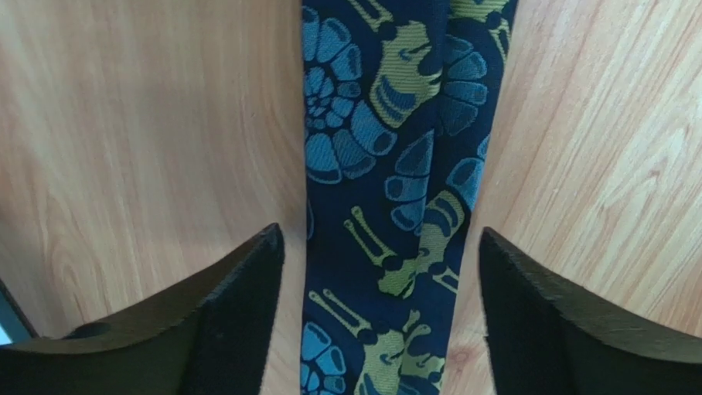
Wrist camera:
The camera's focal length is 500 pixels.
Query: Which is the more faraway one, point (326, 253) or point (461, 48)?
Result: Of point (326, 253) and point (461, 48), the more remote from the camera is point (326, 253).
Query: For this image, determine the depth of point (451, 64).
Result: Point (451, 64) sits 11.6 cm from the camera.
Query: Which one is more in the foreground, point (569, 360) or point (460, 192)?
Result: Looking at point (569, 360) and point (460, 192), the camera sits closer to point (569, 360).
